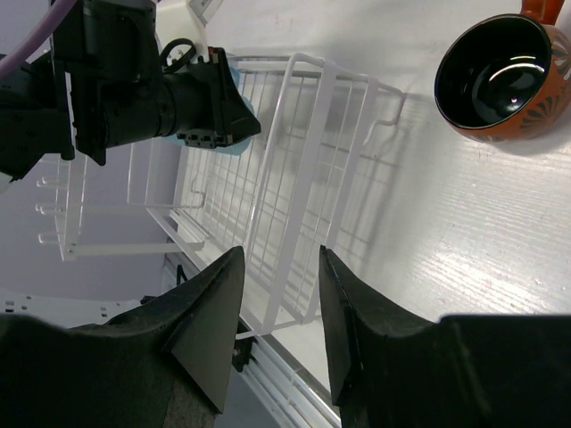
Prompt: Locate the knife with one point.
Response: no knife in this image

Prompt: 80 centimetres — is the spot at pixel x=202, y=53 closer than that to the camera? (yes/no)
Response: yes

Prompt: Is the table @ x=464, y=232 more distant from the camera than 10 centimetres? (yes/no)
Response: yes

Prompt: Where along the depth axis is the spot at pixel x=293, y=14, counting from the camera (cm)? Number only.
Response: 48.1

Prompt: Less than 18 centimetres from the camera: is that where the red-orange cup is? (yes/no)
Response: no

